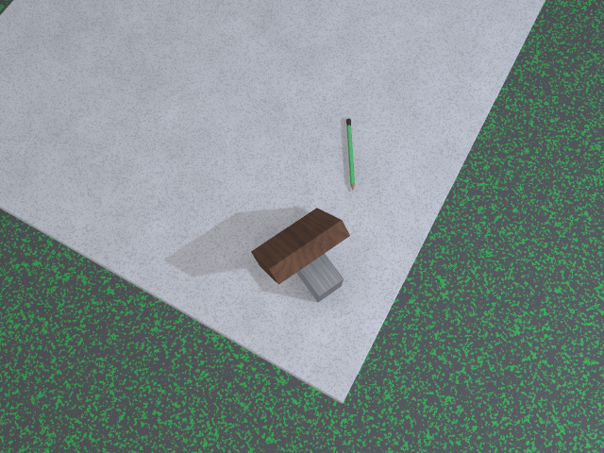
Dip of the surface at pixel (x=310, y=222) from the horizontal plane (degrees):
53°
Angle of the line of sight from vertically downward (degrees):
18°
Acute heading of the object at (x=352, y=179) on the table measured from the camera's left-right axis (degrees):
88°
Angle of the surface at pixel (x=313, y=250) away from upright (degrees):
53°
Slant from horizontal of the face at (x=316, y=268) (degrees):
0°
